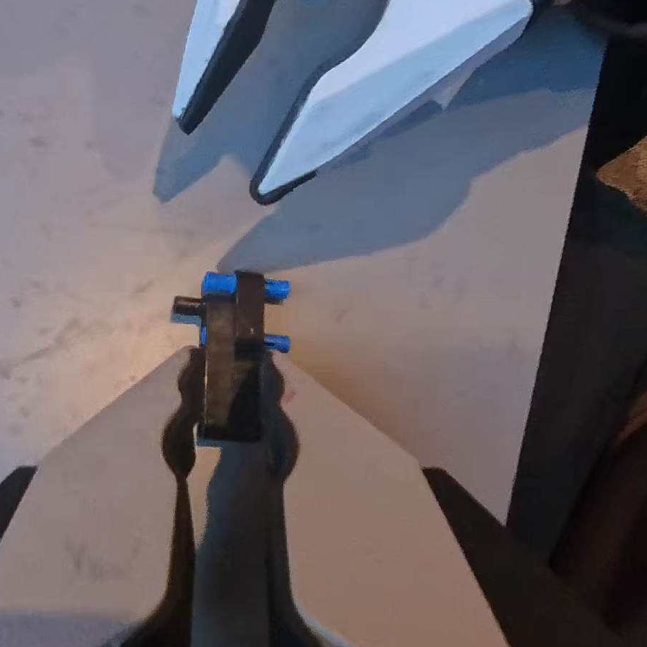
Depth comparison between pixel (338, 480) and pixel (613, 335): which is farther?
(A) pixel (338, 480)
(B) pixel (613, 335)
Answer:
B
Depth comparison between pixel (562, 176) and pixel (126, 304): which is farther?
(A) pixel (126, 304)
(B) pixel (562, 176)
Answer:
B
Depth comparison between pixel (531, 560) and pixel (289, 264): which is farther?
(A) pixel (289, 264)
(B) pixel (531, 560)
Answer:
A
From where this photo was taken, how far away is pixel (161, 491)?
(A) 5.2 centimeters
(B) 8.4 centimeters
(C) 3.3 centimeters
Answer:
B
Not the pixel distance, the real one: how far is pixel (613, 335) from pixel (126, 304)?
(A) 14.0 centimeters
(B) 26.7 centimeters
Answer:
B
